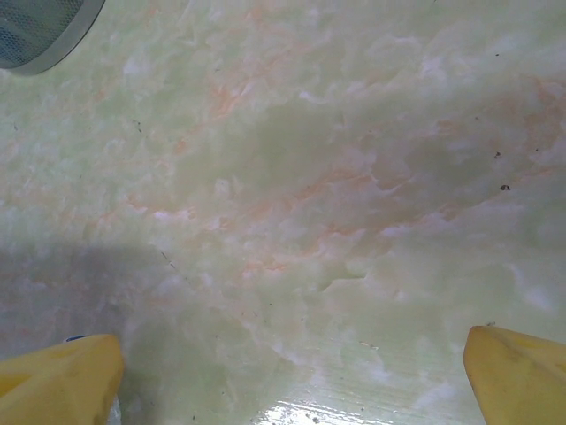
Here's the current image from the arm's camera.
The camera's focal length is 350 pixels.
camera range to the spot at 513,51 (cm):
18.8
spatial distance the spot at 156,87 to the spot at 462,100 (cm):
23.9
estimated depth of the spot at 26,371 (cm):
7.2
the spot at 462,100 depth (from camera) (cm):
19.5
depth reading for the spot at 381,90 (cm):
21.5
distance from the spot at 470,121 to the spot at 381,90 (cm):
5.6
